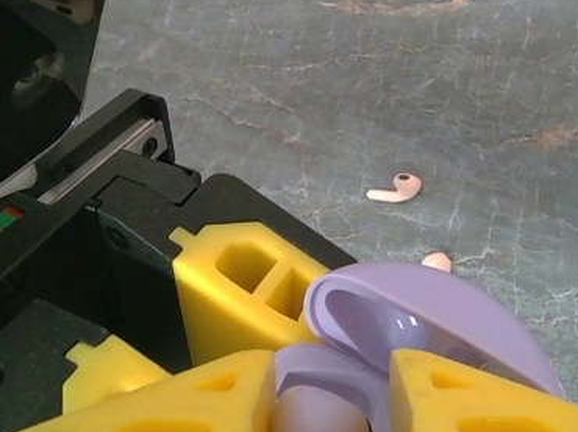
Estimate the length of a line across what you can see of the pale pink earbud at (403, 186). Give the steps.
Physical size ≈ 2.8 cm
Endpoints: (378, 201), (419, 178)
Apparent size = sqrt((419 - 378)^2 + (201 - 178)^2) = 47 px
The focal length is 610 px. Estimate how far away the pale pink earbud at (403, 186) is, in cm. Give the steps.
Distance = focal length * physical size / apparent size = 610 * 2.8 / 47 = 36.3 cm
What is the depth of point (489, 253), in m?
0.323
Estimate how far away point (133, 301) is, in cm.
13.0
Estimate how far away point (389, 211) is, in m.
0.352
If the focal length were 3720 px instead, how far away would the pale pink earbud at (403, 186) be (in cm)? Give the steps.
Distance = focal length * physical size / apparent size = 3720 * 2.8 / 47 = 221.6 cm
